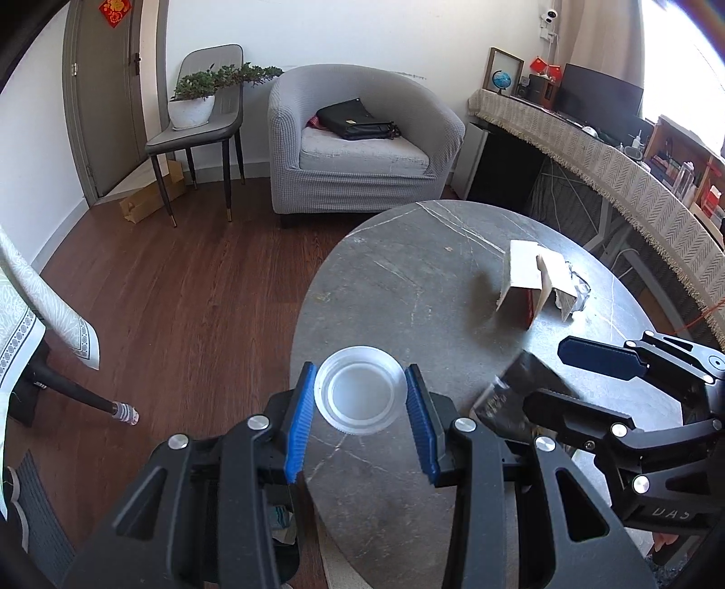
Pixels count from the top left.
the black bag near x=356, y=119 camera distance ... 98.6 cm
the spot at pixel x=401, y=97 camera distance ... 97.8 cm
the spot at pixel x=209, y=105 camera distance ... 83.5 cm
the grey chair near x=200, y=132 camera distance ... 80.9 cm
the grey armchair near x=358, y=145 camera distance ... 89.6 cm
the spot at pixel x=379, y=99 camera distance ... 104.6 cm
